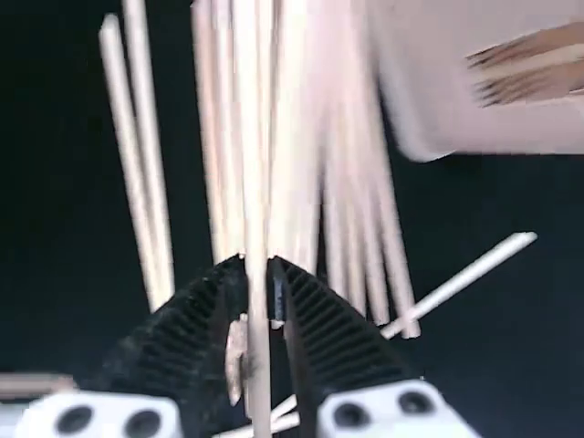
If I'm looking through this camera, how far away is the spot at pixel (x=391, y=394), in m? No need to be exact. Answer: around 0.08 metres
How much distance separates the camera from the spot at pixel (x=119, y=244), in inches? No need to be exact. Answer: around 8 inches
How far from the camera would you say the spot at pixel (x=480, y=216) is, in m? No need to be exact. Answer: around 0.24 metres
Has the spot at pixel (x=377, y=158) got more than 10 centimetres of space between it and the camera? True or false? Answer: true
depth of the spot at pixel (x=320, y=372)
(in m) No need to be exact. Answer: around 0.09 metres
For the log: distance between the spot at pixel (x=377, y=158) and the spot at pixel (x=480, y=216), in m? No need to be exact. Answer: around 0.08 metres
